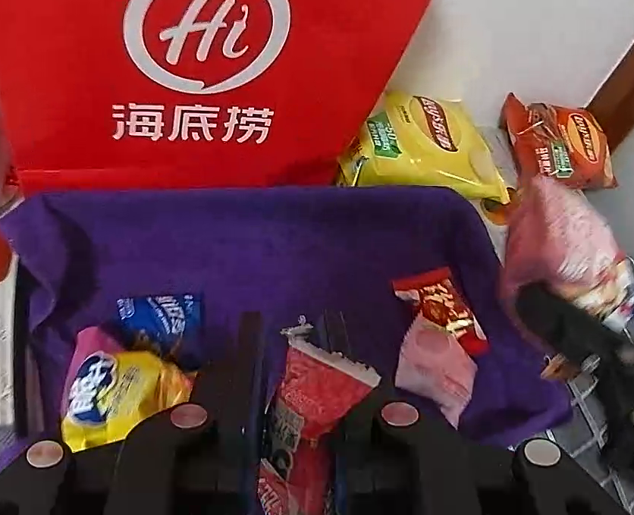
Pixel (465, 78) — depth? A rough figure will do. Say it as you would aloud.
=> four hundred fifty-one millimetres
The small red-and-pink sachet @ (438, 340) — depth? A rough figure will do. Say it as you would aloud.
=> two hundred ninety-four millimetres
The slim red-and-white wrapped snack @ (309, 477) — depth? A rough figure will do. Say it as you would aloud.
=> eighty-seven millimetres
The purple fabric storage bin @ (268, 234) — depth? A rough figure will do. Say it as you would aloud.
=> three hundred twenty-nine millimetres
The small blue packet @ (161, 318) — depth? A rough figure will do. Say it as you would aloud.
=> two hundred fifty-seven millimetres
